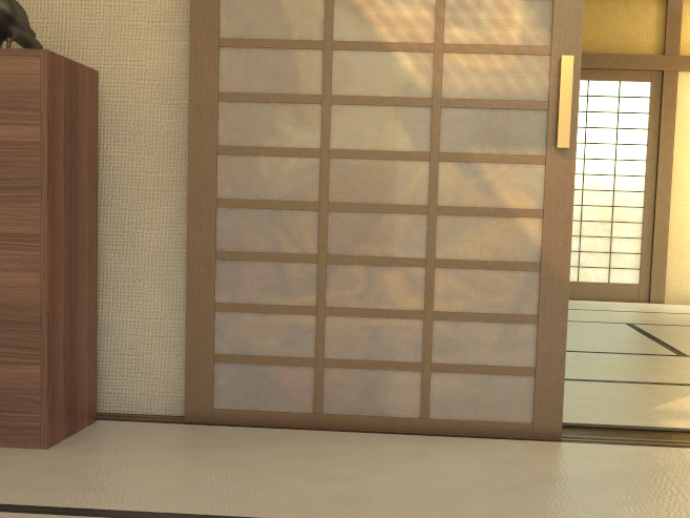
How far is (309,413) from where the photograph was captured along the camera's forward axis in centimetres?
325

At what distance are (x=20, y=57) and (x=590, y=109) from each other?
7044 mm

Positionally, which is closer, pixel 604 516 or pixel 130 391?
pixel 604 516

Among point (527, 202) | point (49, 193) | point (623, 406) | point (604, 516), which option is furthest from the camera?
point (623, 406)

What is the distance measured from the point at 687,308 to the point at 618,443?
5.77 meters

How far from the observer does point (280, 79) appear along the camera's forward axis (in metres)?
3.22

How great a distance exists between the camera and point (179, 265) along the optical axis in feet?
11.1

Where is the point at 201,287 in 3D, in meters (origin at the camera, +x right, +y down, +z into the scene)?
(-0.50, 0.10, 3.27)

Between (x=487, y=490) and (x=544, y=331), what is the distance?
0.79 m

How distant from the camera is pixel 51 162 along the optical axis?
2848 mm

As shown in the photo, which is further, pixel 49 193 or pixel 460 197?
pixel 460 197

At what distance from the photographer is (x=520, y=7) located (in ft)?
10.2

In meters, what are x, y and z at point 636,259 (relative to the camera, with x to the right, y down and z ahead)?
(2.85, 0.00, 8.96)

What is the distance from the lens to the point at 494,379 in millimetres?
3176

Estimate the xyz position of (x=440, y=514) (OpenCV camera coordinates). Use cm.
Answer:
(24, 64, 230)

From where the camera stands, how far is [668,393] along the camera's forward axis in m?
4.05

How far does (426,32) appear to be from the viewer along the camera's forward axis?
3.15 m

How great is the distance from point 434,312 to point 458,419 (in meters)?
0.38

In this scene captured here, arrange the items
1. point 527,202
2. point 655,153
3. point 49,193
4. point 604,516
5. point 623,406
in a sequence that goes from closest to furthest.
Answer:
1. point 604,516
2. point 49,193
3. point 527,202
4. point 623,406
5. point 655,153

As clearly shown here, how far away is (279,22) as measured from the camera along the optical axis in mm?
3207

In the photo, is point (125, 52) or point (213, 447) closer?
point (213, 447)

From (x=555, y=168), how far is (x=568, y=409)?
106 cm

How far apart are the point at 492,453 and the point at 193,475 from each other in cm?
94
